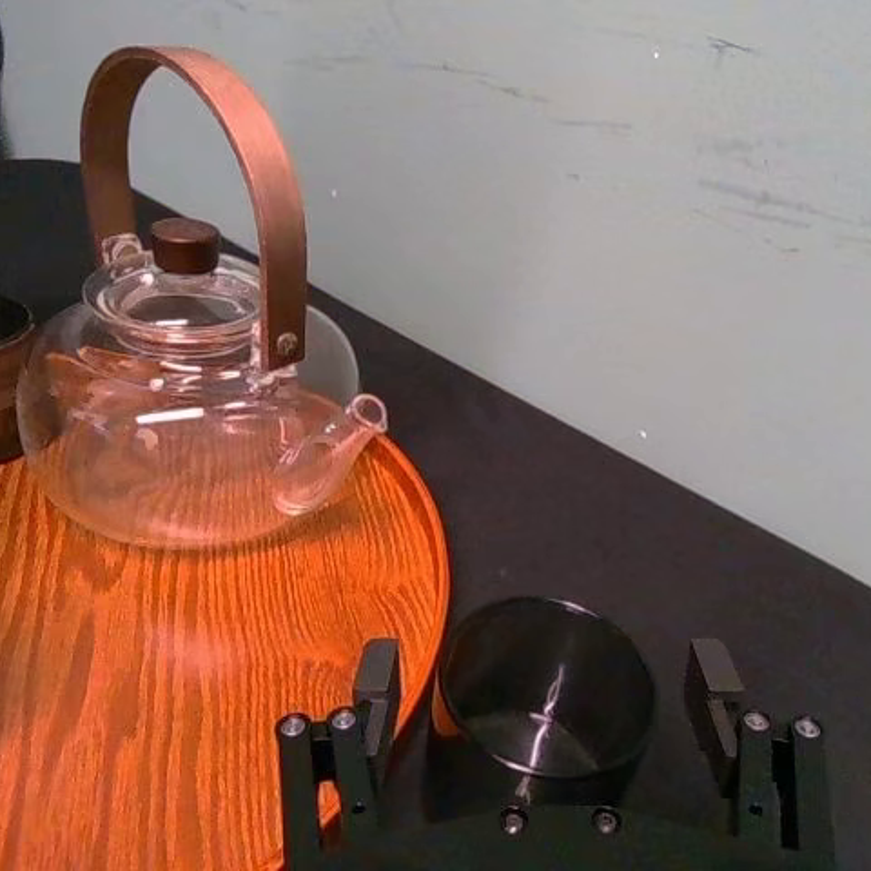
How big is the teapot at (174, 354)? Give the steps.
Physical span: about 18.6 cm
Edges: (83, 116), (246, 540)
Span in the image = sqrt((246 - 83)^2 + (540 - 116)^2) = 454 px
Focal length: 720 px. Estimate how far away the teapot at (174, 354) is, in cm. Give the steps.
Depth = focal length * physical span / span in the image = 720 * 18.6 / 454 = 29.5 cm
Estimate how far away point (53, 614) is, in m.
0.267
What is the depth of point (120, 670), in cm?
25.2
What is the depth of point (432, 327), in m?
0.520
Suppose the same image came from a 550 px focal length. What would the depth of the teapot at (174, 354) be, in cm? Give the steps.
Depth = focal length * physical span / span in the image = 550 * 18.6 / 454 = 22.5 cm
